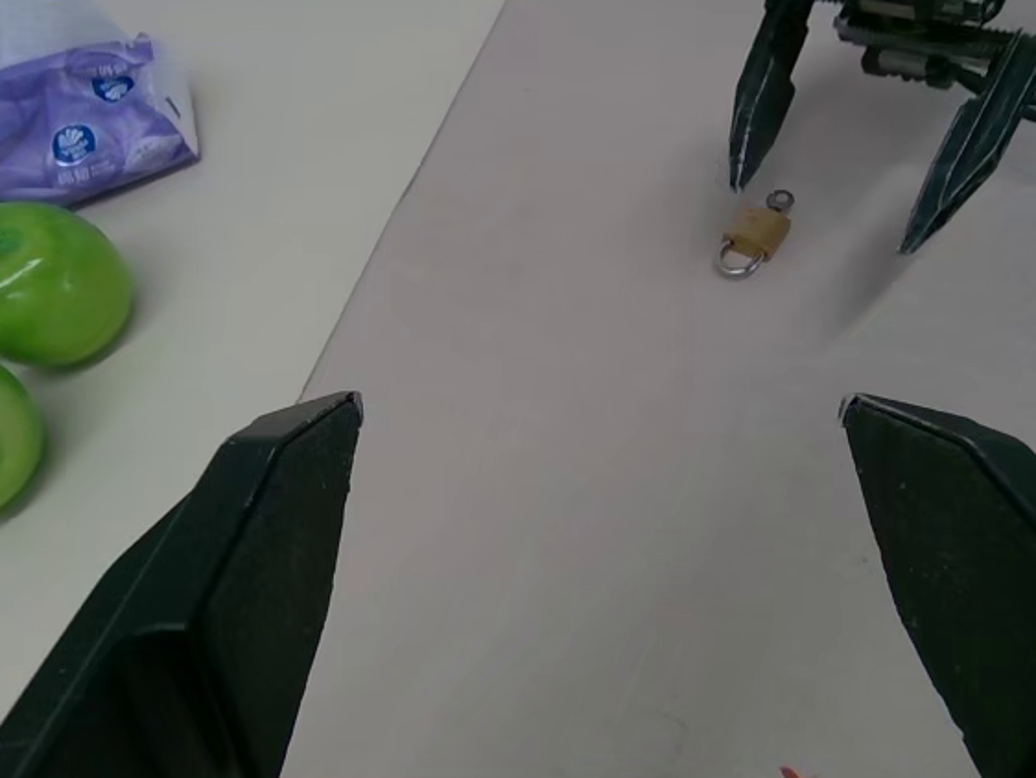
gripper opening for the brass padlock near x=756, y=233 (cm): 2
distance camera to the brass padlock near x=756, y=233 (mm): 292
